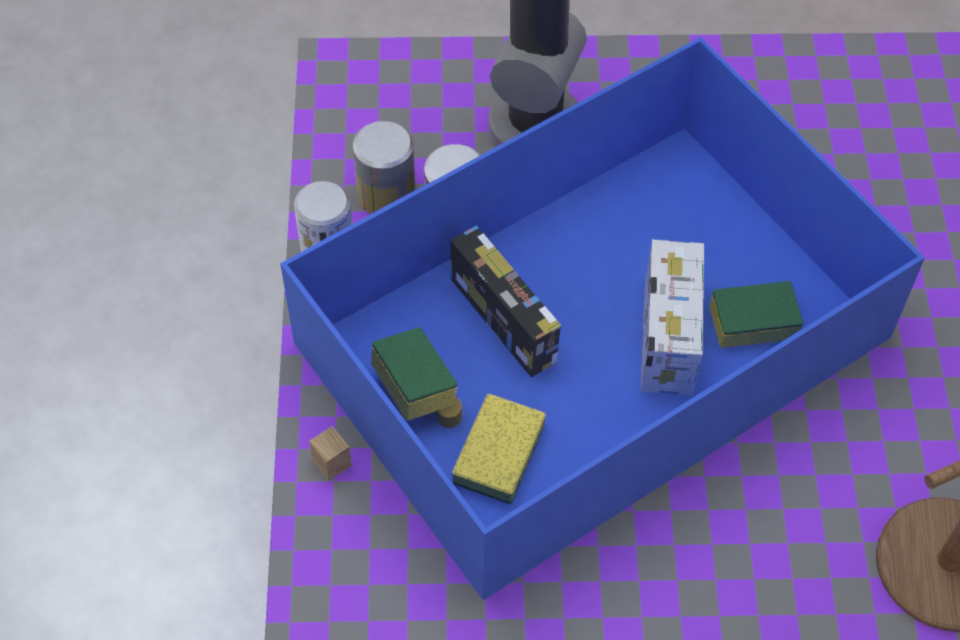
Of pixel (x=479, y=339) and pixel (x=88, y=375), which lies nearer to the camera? Pixel (x=479, y=339)
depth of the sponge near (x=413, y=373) About 182 cm
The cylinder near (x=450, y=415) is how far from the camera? About 184 cm
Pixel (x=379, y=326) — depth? About 193 cm
